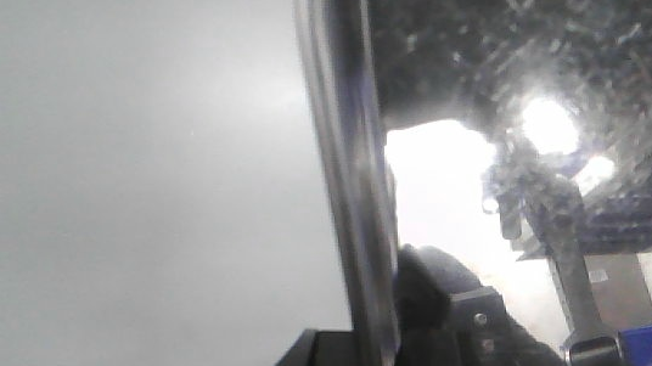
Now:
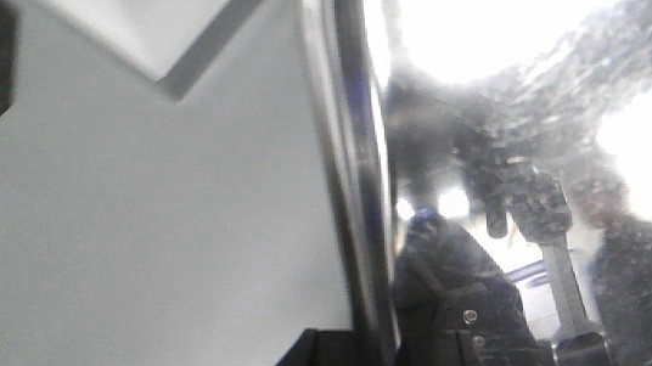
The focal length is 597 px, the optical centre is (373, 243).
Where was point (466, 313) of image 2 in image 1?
[477, 316]
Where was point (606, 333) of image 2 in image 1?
[619, 337]
